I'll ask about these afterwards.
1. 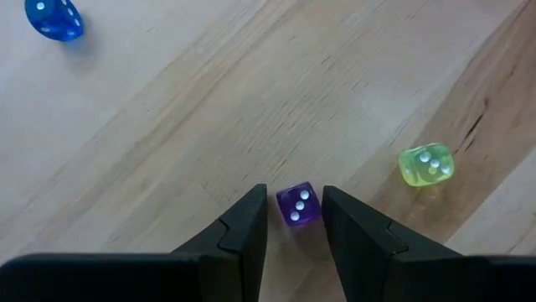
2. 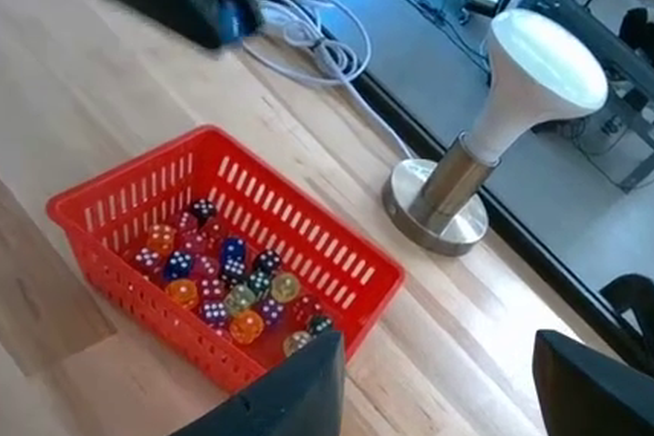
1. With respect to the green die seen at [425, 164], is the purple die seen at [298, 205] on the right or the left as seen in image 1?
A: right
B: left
B
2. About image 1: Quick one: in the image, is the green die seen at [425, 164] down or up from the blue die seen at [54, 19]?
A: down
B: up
A
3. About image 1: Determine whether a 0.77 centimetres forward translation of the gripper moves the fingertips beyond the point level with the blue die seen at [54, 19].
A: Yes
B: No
B
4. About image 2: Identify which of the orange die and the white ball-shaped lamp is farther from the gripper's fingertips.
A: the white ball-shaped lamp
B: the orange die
A
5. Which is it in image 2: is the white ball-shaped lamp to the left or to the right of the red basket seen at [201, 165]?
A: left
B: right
B
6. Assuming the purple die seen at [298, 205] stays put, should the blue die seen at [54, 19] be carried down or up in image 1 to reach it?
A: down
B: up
A
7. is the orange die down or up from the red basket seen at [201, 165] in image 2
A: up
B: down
B
